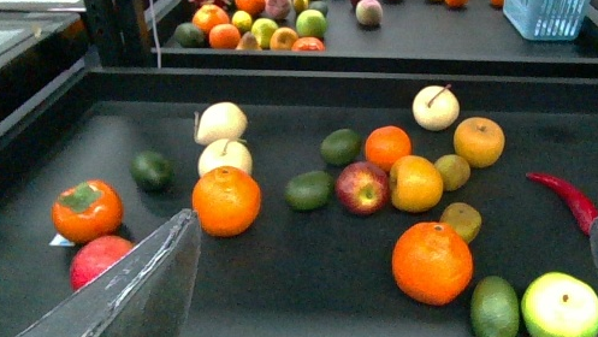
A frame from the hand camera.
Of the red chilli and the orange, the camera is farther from the red chilli.
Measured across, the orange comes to 0.10m.
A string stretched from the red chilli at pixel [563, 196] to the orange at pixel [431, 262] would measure 0.31m.
